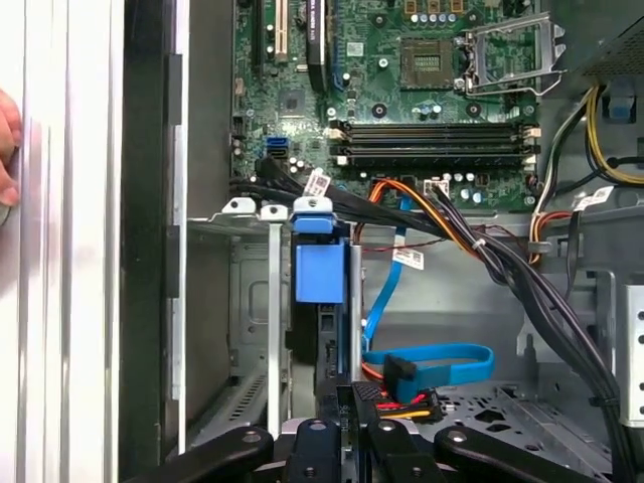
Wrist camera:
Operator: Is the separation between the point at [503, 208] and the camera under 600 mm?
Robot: yes
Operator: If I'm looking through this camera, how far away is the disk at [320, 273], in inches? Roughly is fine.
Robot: 7 in
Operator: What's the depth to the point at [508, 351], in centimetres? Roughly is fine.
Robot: 33 cm
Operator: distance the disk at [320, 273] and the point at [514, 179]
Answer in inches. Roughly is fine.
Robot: 8 in
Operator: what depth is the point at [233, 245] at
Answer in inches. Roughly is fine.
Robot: 13 in
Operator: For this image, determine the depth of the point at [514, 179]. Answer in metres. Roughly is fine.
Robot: 0.32 m
